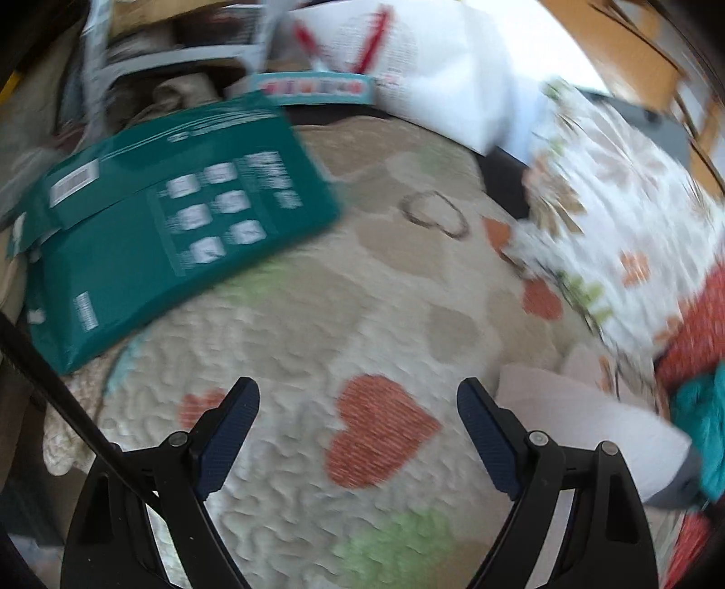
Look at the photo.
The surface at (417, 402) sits 22 centimeters from the camera.
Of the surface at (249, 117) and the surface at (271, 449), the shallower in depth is the surface at (271, 449).
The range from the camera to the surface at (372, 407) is 21 centimeters.
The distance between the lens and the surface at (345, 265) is 28 centimeters.
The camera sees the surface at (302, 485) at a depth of 16 centimeters.
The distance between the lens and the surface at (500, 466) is 6 centimeters.
